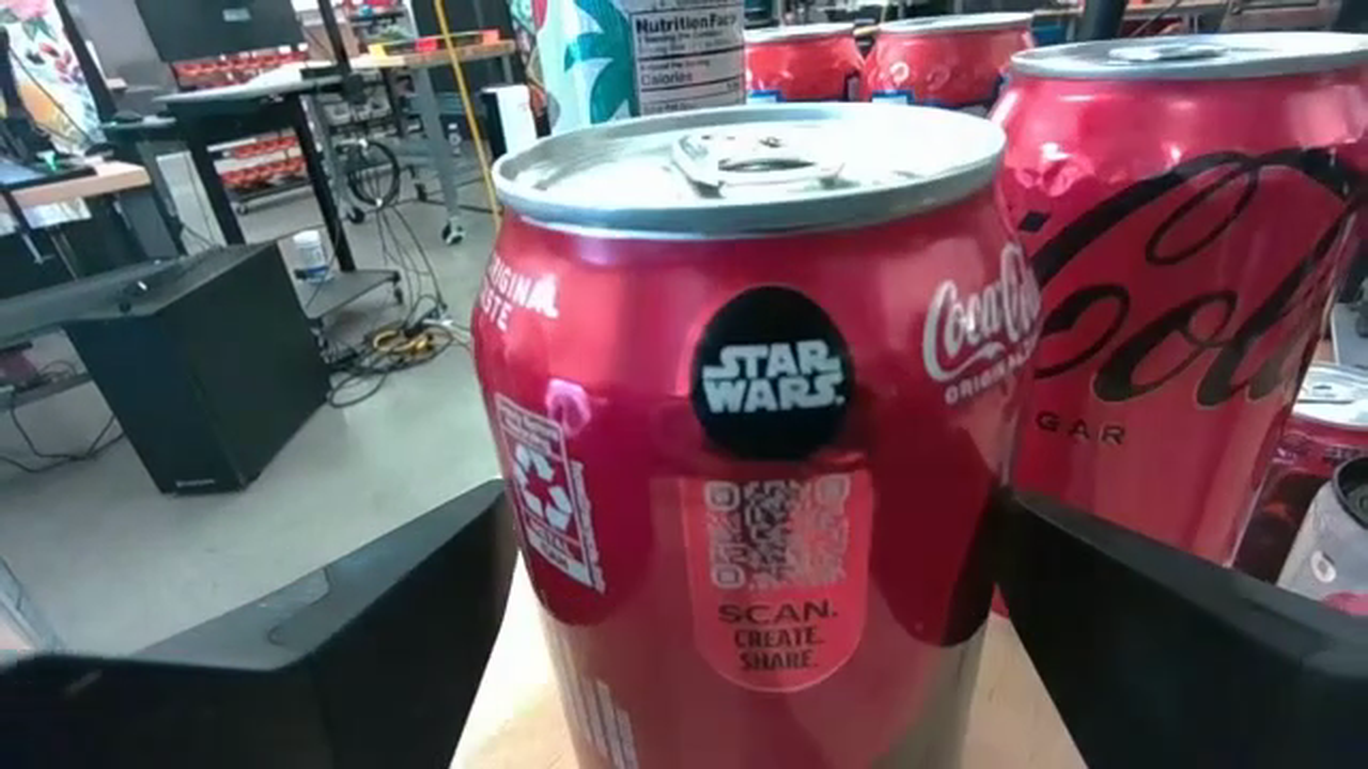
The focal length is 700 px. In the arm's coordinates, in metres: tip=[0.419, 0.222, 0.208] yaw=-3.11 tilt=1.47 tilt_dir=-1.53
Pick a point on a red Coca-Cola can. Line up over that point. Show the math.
Red Coca-Cola can: pixel (757, 312)
Going straight down, the gripper lands at: (754, 511)
Error right in the image ≈ -0.001 m
Error up in the image ≈ -0.030 m (measured parallel to the ground, though from here the point appears above the landing spot)
Image right, in the arm's axes = (cos(yaw), sin(yaw)) = (cos(-3.11), sin(-3.11)) = (-1.000, -0.032)
Image up, in the arm's axes = (-sin(yaw), cos(yaw)) = (0.032, -1.000)
Move = error right * image right + error up * image up = -0.001 * (-1.000, -0.032) + (-0.030) * (0.032, -1.000) = (0.000, 0.030) m
Goal = tip + move = (0.419, 0.222) + (0.000, 0.030) = (0.419, 0.252) m
Length of the move = sqrt(0.000^2 + 0.030^2) = 0.030 m
Already lined up (within 0.02 m)? 0.030 >= 0.02, so no
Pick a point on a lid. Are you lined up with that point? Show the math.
Lid: pixel (757, 169)
Going straight down, the gripper lands at: (754, 511)
Error right in the image ≈ 0.002 m
Error up in the image ≈ -0.014 m (measured parallel to the ground, though from here the point appears above the landing spot)
Image right, in the arm's axes = (cos(yaw), sin(yaw)) = (cos(-3.11), sin(-3.11)) = (-1.000, -0.032)
Image up, in the arm's axes = (-sin(yaw), cos(yaw)) = (0.032, -1.000)
Move = error right * image right + error up * image up = 0.002 * (-1.000, -0.032) + (-0.014) * (0.032, -1.000) = (-0.002, 0.014) m
Goal = tip + move = (0.419, 0.222) + (-0.002, 0.014) = (0.417, 0.236) m
Length of the move = sqrt((-0.002)^2 + 0.014^2) = 0.014 m
Lined up (within 0.02 m)? 0.014 < 0.02, so yes
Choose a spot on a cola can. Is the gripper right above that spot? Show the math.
Cola can: pixel (804, 63)
Going straight down, the gripper lands at: (754, 511)
Error right in the image ≈ 0.040 m
Error up in the image ≈ 0.208 m
Image right, in the arm's axes = (cos(yaw), sin(yaw)) = (cos(-3.11), sin(-3.11)) = (-1.000, -0.032)
Image up, in the arm's axes = (-sin(yaw), cos(yaw)) = (0.032, -1.000)
Move = error right * image right + error up * image up = 0.040 * (-1.000, -0.032) + 0.208 * (0.032, -1.000) = (-0.033, -0.209) m
Goal = tip + move = (0.419, 0.222) + (-0.033, -0.209) = (0.386, 0.013) m
Length of the move = sqrt((-0.033)^2 + (-0.209)^2) = 0.212 m
Lined up (within 0.02 m)? 0.212 >= 0.02, so no
